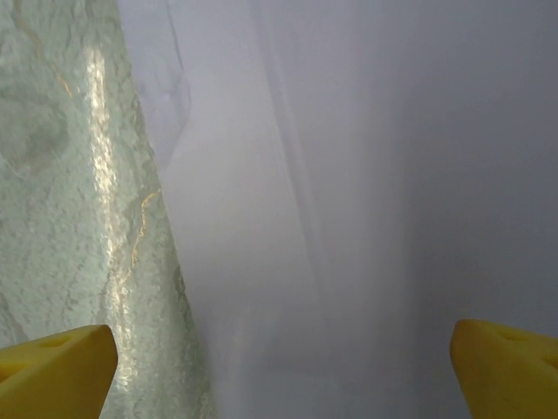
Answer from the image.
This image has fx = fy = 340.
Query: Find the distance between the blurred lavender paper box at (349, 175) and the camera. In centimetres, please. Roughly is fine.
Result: 15 cm
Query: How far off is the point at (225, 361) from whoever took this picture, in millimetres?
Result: 146 mm
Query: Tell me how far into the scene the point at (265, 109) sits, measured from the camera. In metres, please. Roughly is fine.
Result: 0.14 m
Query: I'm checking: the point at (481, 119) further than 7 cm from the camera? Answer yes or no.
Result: yes
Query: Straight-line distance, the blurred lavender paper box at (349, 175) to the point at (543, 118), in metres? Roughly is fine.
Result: 0.09 m
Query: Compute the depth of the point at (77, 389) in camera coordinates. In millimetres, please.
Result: 78 mm
